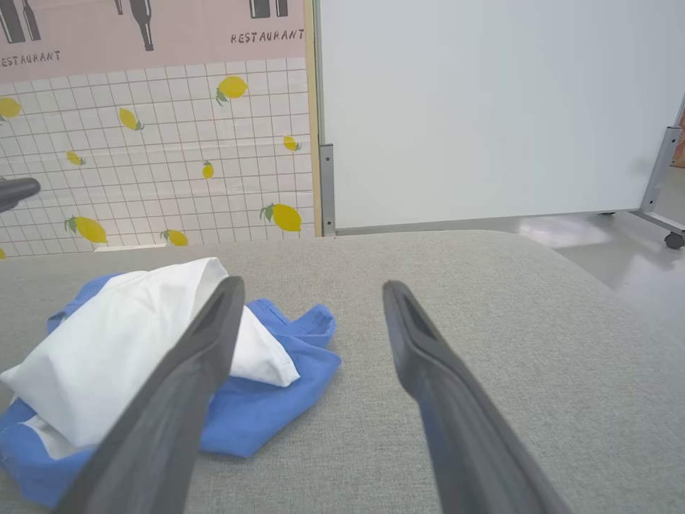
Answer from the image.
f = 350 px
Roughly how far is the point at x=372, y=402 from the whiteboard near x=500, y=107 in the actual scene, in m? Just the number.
1.133
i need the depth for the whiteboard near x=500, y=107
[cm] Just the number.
113.1
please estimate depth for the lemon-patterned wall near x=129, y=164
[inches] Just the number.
35.1
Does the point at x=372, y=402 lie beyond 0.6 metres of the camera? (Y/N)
N
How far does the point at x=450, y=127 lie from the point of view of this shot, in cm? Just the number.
114.3
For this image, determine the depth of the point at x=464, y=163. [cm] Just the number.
120.5
